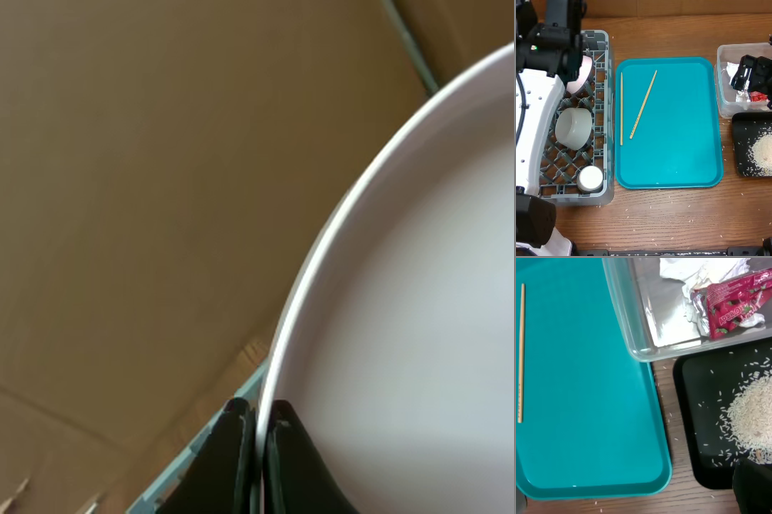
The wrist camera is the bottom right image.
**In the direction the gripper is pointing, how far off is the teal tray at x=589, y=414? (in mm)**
roughly 254 millimeters

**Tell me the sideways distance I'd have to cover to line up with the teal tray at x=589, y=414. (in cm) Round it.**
left: 6 centimeters

